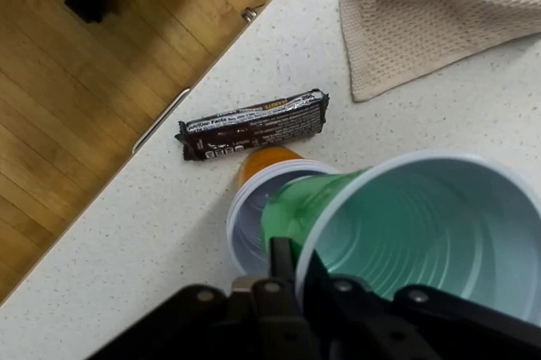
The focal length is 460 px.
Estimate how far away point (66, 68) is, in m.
1.135
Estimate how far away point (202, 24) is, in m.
1.097
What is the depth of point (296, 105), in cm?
36.8
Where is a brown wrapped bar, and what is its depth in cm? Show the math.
Location: (253, 127)
Edge pixels: (182, 144), (326, 109)
Size in the image = √((326 - 182)² + (144 - 109)²) = 148 px
Real size ≈ 12.2 cm
Depth = focal length · real size / size in the image = 460 · 12.2 / 148 = 37.9 cm
